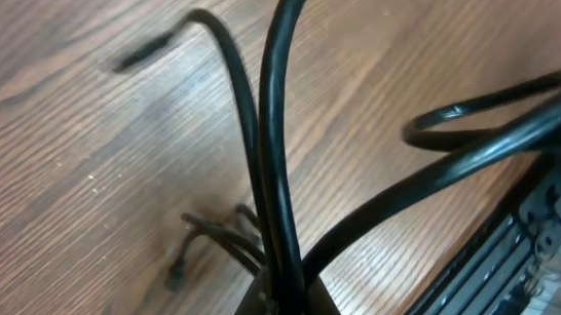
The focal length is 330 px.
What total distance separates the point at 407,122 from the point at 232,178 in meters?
0.170

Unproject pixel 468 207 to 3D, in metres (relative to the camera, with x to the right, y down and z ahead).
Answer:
(0.191, 0.051, 0.328)

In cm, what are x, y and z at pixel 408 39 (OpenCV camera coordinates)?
(12.0, -11.1, 31.0)

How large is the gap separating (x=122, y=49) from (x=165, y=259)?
164mm

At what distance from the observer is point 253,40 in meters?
0.279

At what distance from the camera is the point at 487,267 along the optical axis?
0.311m

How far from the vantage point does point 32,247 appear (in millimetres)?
246

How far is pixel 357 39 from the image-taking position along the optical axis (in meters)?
0.299

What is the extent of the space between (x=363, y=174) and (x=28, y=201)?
0.863 ft

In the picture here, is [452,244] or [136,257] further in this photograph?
[452,244]

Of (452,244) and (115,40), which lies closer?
(115,40)

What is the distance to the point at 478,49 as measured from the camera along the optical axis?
1.074ft

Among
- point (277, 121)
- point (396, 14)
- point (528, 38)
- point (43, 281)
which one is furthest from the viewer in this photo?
point (528, 38)

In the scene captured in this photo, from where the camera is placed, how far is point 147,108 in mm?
262

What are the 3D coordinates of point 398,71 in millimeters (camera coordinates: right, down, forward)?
(110, -80, 308)

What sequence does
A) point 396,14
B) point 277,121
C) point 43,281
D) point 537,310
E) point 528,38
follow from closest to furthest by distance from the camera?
1. point 277,121
2. point 43,281
3. point 396,14
4. point 528,38
5. point 537,310

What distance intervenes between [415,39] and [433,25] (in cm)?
2.5

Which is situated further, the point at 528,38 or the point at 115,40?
the point at 528,38

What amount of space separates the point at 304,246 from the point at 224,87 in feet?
0.495

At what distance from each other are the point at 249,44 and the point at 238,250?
170 mm

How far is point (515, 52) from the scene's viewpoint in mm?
337

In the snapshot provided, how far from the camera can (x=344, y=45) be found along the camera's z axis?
0.296 meters

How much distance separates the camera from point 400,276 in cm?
31.1
